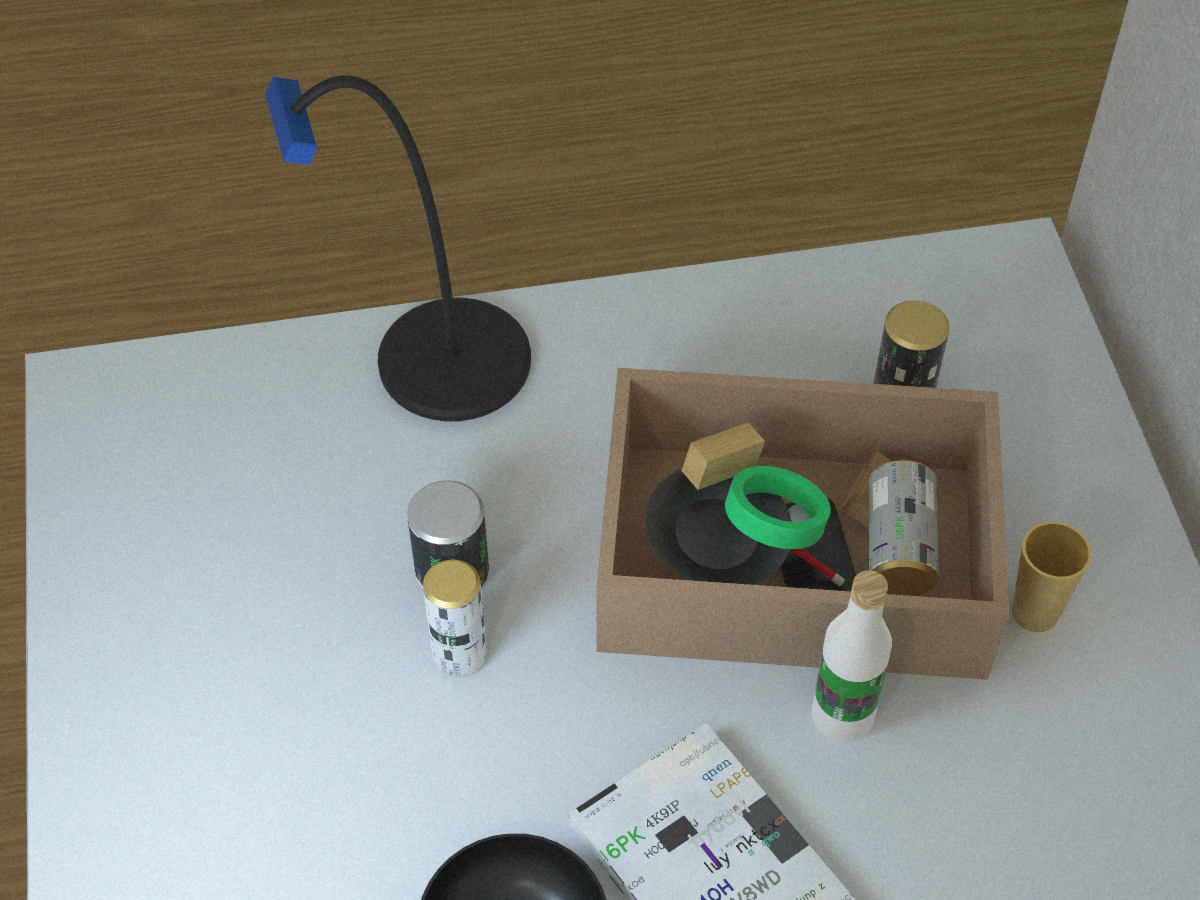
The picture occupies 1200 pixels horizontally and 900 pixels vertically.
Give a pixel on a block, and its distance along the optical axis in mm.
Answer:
(722, 455), 1868 mm

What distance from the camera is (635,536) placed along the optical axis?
196.7 cm

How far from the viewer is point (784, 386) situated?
193.3cm

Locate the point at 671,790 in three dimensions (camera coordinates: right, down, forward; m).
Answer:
(0.066, 0.313, 1.778)

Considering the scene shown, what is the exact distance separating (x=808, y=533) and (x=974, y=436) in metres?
0.25

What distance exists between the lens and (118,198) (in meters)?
3.37

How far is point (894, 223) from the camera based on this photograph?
333.1 cm

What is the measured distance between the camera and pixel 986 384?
6.845 ft

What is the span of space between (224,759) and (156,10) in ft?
7.21

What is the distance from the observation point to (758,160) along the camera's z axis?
11.218 ft

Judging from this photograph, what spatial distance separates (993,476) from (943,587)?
0.13m

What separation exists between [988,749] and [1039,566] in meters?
0.19

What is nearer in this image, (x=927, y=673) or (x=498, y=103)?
(x=927, y=673)

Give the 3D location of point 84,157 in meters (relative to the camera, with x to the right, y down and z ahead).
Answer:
(-0.911, -0.517, 3.423)

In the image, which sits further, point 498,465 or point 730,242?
point 730,242

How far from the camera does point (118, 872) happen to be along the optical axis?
5.759ft

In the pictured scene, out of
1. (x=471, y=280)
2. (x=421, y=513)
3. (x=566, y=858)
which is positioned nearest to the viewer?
(x=566, y=858)

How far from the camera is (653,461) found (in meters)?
2.02
